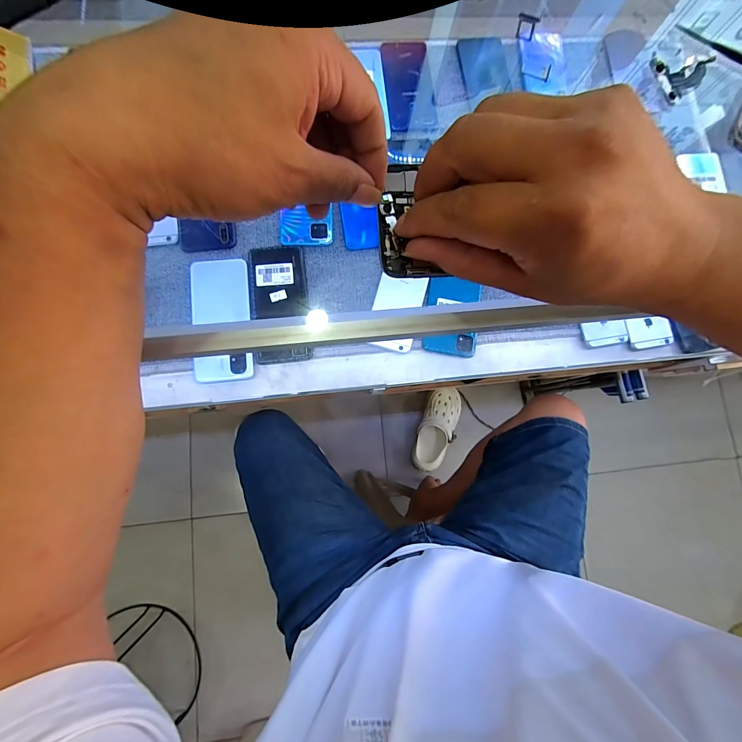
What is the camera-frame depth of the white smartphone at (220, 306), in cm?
46.7
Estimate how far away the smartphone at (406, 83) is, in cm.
54.7
